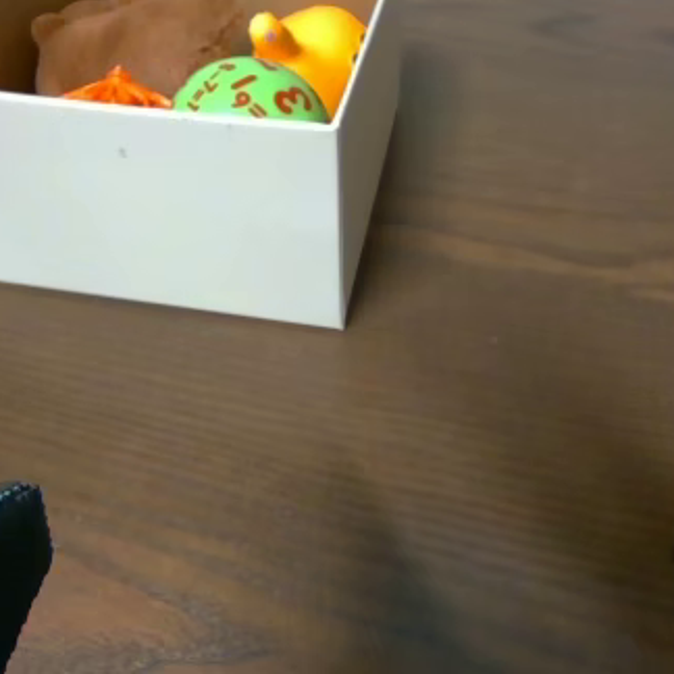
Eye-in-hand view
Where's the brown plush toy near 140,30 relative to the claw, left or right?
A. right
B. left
B. left

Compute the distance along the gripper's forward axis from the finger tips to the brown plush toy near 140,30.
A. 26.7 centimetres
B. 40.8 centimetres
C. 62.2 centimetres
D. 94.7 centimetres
A. 26.7 centimetres

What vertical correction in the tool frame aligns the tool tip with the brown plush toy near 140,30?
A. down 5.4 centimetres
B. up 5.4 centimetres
B. up 5.4 centimetres

